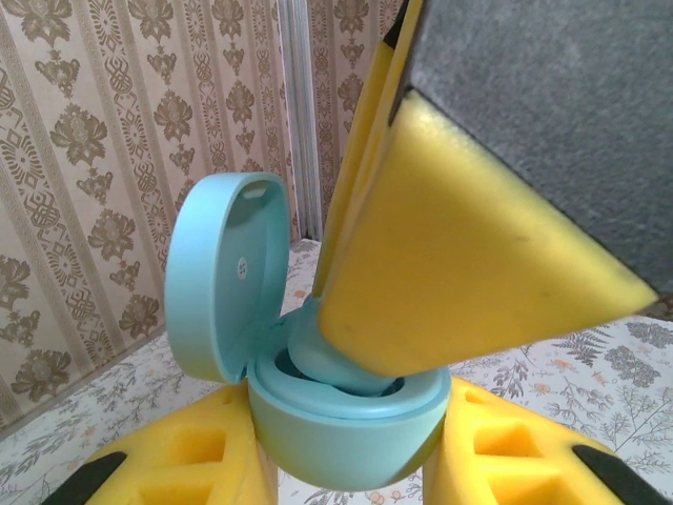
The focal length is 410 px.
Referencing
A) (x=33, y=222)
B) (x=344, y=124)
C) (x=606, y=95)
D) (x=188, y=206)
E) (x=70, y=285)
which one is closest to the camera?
(x=606, y=95)

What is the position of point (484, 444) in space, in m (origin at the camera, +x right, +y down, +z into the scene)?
(0.025, 0.034, 0.072)

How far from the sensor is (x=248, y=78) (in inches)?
28.19

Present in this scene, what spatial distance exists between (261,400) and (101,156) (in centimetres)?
57.0

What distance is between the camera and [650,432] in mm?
429

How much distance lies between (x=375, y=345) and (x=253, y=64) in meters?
0.760

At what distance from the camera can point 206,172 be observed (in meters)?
0.680

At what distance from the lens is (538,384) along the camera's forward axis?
495 millimetres

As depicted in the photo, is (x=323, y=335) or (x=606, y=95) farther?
(x=323, y=335)

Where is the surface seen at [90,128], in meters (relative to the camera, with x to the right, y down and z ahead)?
(-0.314, -0.157, 0.511)

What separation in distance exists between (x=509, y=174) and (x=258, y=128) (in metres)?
0.775

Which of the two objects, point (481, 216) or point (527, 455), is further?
point (527, 455)

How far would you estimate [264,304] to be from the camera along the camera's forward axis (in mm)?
98

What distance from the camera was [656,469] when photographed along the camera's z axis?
394 millimetres

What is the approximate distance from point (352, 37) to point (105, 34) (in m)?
0.399

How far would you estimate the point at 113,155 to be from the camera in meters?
0.542

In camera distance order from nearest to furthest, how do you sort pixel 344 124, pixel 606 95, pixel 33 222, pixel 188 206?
pixel 606 95
pixel 188 206
pixel 33 222
pixel 344 124

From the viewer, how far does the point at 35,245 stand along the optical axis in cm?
48.4

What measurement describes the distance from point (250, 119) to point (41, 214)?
378 millimetres

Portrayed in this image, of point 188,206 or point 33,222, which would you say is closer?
point 188,206

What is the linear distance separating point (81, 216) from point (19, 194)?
7.3 cm

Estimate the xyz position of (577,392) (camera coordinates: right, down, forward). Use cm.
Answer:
(28.1, 16.5, 47.9)

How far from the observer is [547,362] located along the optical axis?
52.7cm
